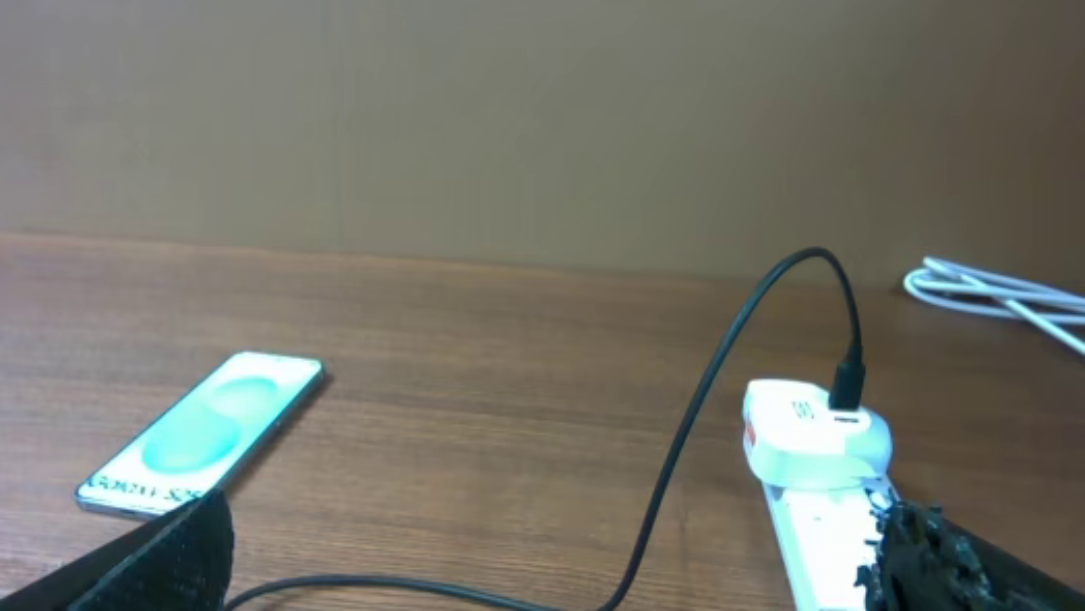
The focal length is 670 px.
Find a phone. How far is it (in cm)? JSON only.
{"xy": [183, 456], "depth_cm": 36.2}
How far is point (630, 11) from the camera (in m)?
0.536
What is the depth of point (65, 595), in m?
0.065
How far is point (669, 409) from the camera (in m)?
0.437
